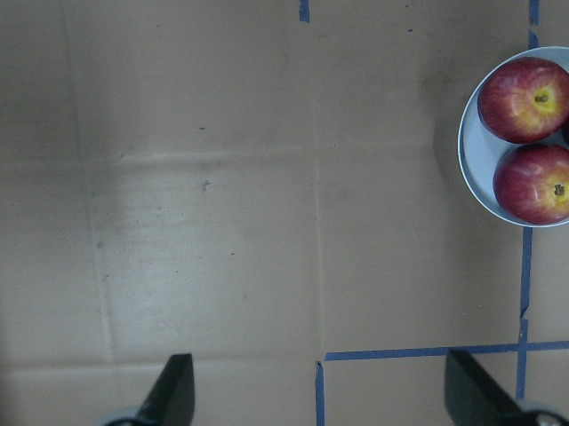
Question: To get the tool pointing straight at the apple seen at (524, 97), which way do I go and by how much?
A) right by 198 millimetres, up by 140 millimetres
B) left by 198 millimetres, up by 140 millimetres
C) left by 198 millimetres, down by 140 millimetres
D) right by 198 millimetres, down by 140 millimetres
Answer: A)

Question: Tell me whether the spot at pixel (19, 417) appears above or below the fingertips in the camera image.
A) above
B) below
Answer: B)

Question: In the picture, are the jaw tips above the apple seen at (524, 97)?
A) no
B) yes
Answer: A)

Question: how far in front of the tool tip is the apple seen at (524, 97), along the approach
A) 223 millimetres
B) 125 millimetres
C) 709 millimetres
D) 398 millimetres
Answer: A)

